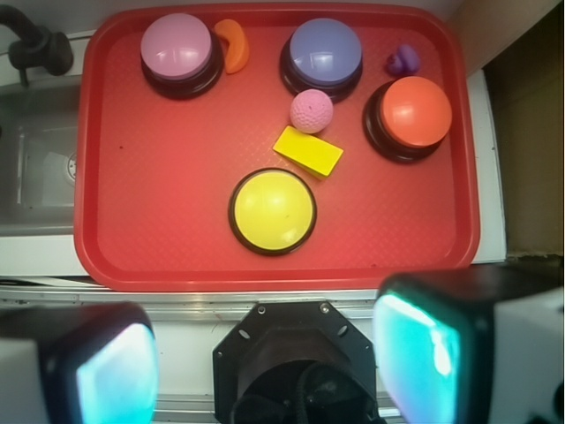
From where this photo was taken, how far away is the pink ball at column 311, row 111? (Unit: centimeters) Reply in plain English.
From the viewpoint of this photo, the pink ball at column 311, row 111 is 26.8 cm away.

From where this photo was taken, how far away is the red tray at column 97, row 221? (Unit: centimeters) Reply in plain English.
From the viewpoint of this photo, the red tray at column 97, row 221 is 29.3 cm away.

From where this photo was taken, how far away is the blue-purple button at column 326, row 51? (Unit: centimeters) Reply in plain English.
From the viewpoint of this photo, the blue-purple button at column 326, row 51 is 27.5 cm away.

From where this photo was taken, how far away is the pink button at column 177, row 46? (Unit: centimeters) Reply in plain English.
From the viewpoint of this photo, the pink button at column 177, row 46 is 27.7 cm away.

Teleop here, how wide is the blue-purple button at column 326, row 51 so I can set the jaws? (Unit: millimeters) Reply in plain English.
The blue-purple button at column 326, row 51 is approximately 81 mm in width.

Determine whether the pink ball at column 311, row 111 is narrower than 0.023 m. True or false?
false

